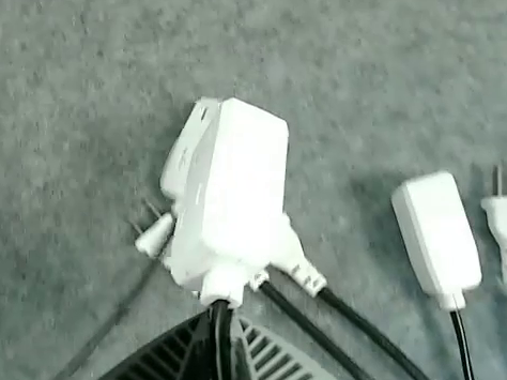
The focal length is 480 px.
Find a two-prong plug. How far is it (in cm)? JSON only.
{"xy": [152, 231], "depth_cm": 23.5}
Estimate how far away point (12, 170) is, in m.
0.26
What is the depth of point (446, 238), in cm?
19.9
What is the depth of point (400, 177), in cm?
22.5
